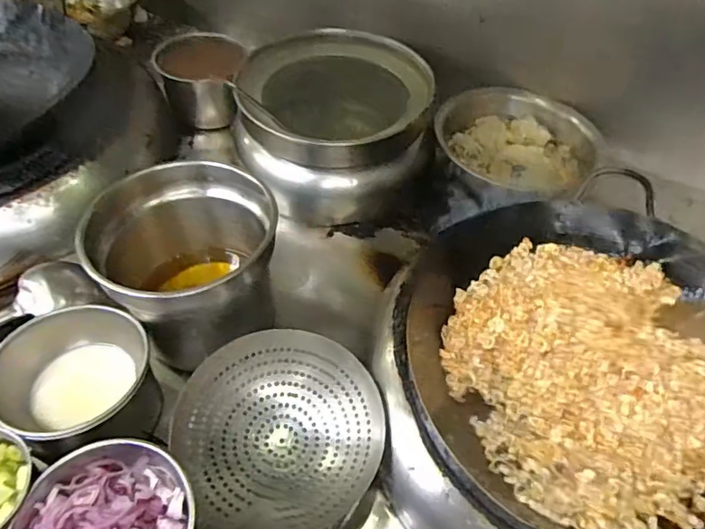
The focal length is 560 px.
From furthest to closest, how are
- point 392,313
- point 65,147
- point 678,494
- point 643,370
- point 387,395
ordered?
point 65,147 → point 392,313 → point 387,395 → point 643,370 → point 678,494

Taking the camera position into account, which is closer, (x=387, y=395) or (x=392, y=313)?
(x=387, y=395)

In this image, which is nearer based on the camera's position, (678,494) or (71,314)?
(678,494)

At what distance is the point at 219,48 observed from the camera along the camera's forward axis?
1190 mm

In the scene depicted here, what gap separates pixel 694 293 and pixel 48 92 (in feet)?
3.57

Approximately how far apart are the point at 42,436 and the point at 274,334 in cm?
27.5

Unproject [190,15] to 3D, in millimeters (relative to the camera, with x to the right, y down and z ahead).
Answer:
(-378, -581, 1316)

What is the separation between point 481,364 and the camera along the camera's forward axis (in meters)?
0.63

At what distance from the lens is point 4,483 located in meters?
0.58

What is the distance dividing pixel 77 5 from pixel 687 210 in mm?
1404

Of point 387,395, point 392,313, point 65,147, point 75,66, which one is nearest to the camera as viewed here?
point 387,395

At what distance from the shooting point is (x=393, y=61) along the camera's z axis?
968 mm

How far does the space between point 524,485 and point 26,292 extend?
27.34 inches

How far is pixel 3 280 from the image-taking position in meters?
0.81

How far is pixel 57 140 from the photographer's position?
0.90 metres

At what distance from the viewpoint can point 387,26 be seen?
1.13 metres

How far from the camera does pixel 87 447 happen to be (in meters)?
0.61

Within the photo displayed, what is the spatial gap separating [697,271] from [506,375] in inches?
11.85

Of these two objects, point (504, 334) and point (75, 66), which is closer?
point (504, 334)

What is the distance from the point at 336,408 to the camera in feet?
2.31

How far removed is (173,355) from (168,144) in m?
0.46

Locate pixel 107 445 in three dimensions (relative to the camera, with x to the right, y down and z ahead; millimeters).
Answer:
(-265, 196, 612)

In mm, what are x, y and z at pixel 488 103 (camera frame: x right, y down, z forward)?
(271, -320, 1098)
